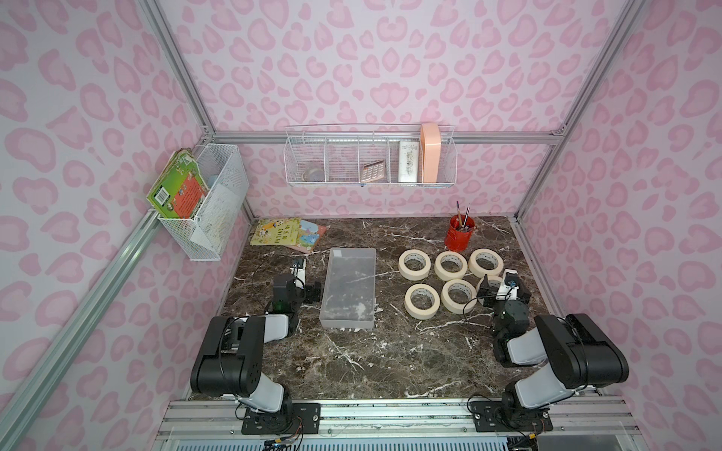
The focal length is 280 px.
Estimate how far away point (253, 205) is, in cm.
122.2
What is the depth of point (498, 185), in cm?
115.9
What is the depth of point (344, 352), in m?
0.866
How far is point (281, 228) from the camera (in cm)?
118.6
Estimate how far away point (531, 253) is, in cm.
114.5
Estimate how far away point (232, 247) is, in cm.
113.9
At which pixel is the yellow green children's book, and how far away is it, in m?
(285, 232), 1.180 m
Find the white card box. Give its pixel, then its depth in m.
(408, 151), 0.938 m
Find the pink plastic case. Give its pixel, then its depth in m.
(430, 133), 0.833 m
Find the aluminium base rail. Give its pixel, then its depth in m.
(576, 424), 0.735 m
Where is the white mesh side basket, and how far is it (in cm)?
(206, 236), 73.8 cm
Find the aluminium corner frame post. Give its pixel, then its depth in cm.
(517, 219), 125.0 cm
